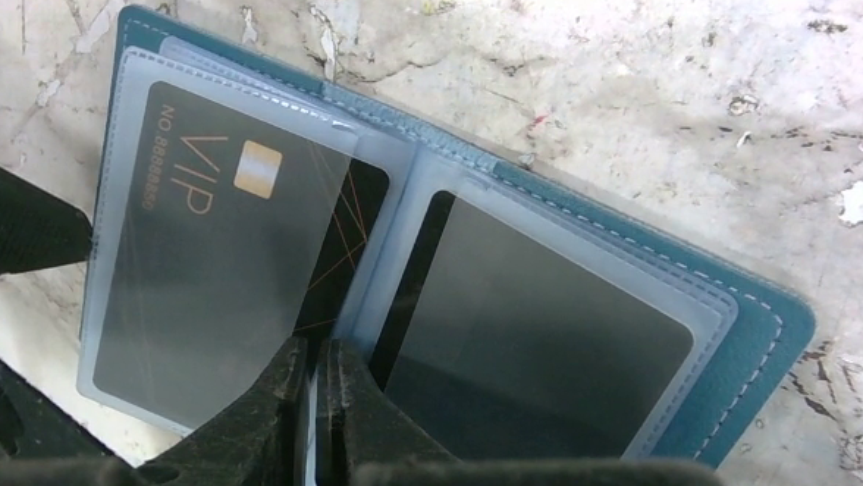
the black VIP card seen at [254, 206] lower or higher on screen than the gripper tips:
higher
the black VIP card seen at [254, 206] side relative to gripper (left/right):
left
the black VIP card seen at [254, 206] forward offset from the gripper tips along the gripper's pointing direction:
2.2 cm
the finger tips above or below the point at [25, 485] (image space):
above
